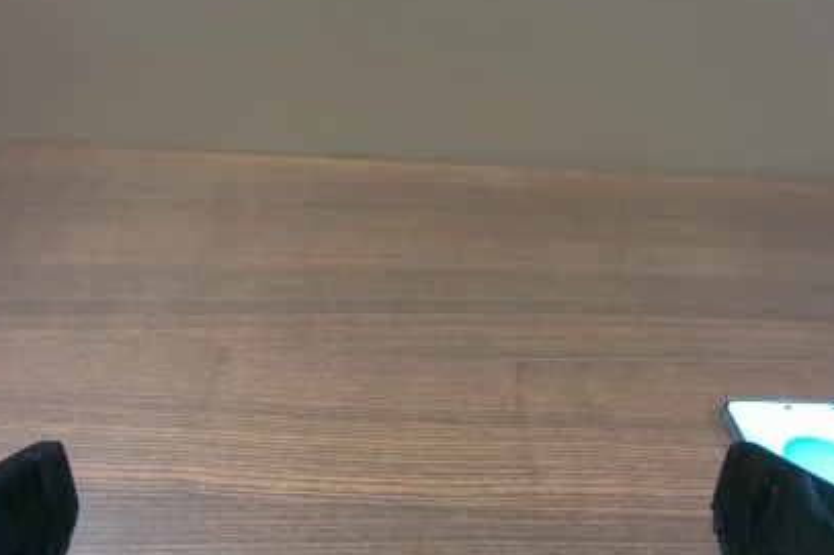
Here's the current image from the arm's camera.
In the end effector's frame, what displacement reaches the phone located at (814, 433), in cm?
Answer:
right: 21.0 cm, then down: 16.3 cm, then forward: 18.8 cm
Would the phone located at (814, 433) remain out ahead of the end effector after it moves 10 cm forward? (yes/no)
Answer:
yes
